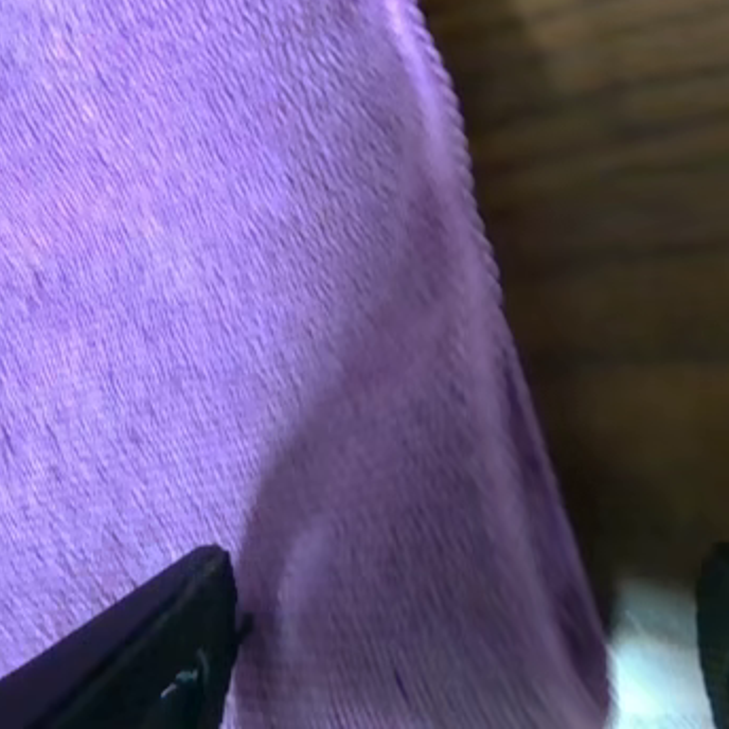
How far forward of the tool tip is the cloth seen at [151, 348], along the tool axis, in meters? 0.030 m
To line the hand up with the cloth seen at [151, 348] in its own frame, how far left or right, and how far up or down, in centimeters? 5.0 cm to the left, 2.4 cm up
